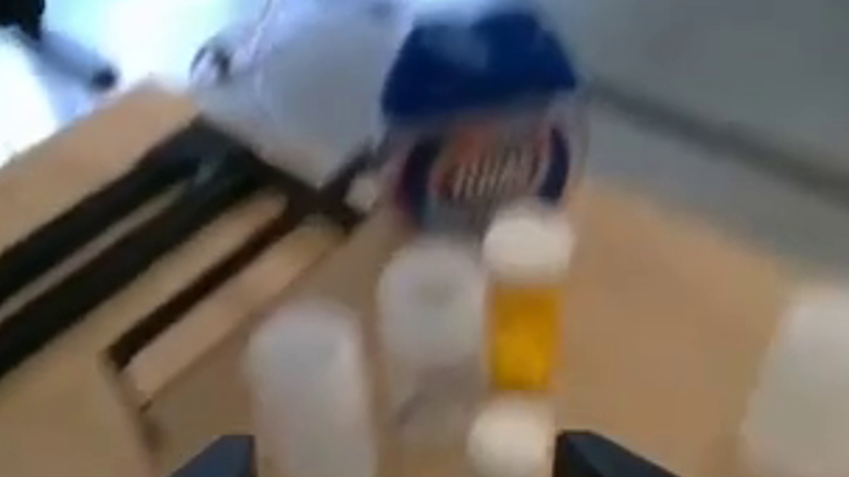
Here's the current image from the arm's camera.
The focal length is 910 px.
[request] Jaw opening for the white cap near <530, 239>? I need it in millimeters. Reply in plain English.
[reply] The physical width of the white cap near <530, 239> comes out to 26mm.
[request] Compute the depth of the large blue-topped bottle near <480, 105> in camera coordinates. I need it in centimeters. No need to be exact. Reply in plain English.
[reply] Relative to the camera, the large blue-topped bottle near <480, 105> sits at a depth of 30cm.
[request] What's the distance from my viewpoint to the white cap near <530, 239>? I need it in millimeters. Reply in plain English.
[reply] The distance from the camera to the white cap near <530, 239> is 271mm.
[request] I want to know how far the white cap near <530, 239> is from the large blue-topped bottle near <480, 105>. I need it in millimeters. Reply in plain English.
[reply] The distance from the white cap near <530, 239> to the large blue-topped bottle near <480, 105> is 55mm.
